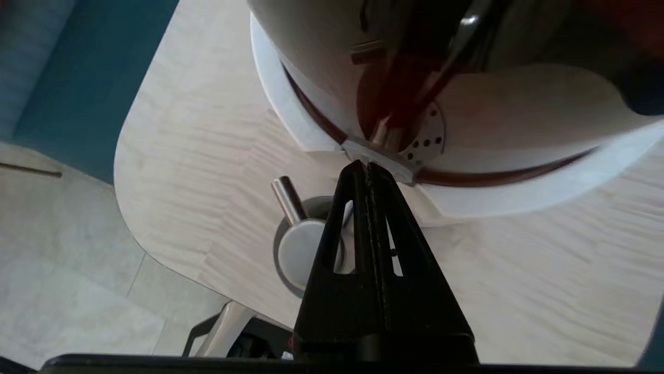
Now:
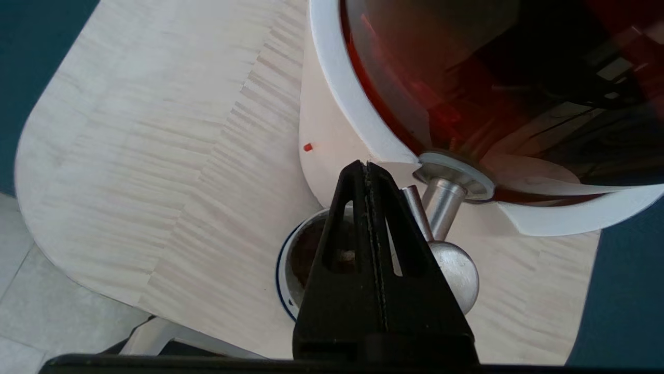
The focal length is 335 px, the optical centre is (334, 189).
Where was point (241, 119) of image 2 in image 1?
[276, 118]
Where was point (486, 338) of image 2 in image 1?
[525, 333]
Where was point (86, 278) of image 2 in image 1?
[161, 257]
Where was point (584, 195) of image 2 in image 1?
[511, 175]
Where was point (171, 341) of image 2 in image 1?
[253, 317]
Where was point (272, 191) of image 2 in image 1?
[302, 182]
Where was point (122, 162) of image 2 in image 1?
[184, 162]
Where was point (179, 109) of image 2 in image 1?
[225, 114]
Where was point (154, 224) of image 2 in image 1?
[208, 213]
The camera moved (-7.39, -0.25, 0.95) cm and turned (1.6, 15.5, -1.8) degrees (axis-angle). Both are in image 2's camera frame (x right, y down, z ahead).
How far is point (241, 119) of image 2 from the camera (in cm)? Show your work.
Same point in image 1: (276, 118)
Lens distortion: small
Corrected for the turn = (276, 118) rotated by (-1.6, -15.5, 1.8) degrees = (179, 118)
Parallax in x = 179 - 241 = -62 px
Pixels from centre = 179 - 334 = -155 px
Depth = (focal length · move right - pixels from centre · move ahead) / parallax = (335 · (-7.39) - (-155) · 0.95) / (-62) = (-2475.65 - (-147.25)) / (-62) = -2328.4 / (-62) = 37.6 cm
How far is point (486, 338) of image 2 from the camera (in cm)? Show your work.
Same point in image 1: (525, 333)
Lens distortion: small
Corrected for the turn = (525, 333) rotated by (-1.6, -15.5, 1.8) degrees = (416, 333)
Parallax in x = 416 - 486 = -70 px
Pixels from centre = 416 - 334 = 82 px
Depth = (focal length · move right - pixels from centre · move ahead) / parallax = (335 · (-7.39) - 82 · 0.95) / (-70) = (-2475.65 - 77.9) / (-70) = -2553.55 / (-70) = 36.5 cm
